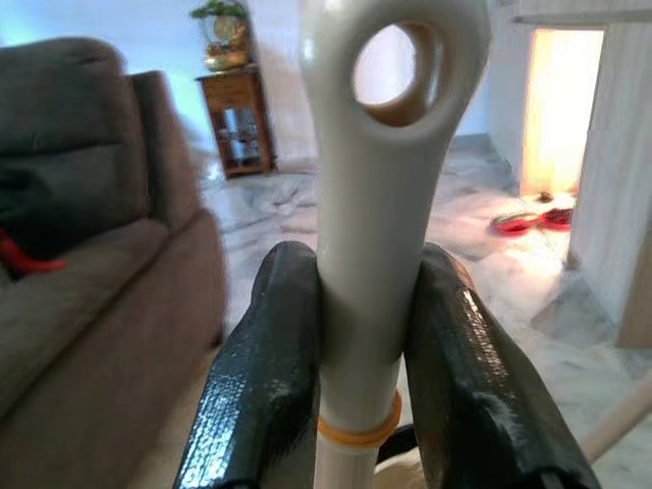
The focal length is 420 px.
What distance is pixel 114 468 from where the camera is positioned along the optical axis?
0.801 metres

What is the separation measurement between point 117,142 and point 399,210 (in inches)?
36.84

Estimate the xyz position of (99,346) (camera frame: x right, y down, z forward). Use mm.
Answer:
(-439, 200, 788)

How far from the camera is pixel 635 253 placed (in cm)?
94.7

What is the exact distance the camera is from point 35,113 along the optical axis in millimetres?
825

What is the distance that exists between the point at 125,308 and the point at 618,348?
119.1 centimetres

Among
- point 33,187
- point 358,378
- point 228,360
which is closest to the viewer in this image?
point 228,360

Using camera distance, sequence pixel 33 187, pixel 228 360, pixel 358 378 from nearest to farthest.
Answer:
1. pixel 228 360
2. pixel 358 378
3. pixel 33 187

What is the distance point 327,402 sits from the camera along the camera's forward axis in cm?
9.8

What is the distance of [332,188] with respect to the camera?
7.0cm

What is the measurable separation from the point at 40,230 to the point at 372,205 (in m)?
0.929

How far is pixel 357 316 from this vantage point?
0.081 metres

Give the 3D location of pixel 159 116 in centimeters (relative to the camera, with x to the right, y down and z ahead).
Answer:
(-39.2, -29.3, 95.8)

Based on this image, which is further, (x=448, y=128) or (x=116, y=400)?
(x=116, y=400)

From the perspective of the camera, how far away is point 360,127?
62mm

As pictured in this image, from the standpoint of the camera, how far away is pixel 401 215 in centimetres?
6.9

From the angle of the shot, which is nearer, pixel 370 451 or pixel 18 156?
pixel 370 451

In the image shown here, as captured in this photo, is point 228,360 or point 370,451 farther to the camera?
point 370,451

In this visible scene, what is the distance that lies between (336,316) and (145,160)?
958 mm

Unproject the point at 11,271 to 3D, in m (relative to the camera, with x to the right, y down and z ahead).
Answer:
(-0.625, 0.057, 0.813)

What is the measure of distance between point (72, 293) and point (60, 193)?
0.697ft

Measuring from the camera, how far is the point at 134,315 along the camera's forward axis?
32.61 inches

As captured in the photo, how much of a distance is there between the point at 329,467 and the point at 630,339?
1.236m
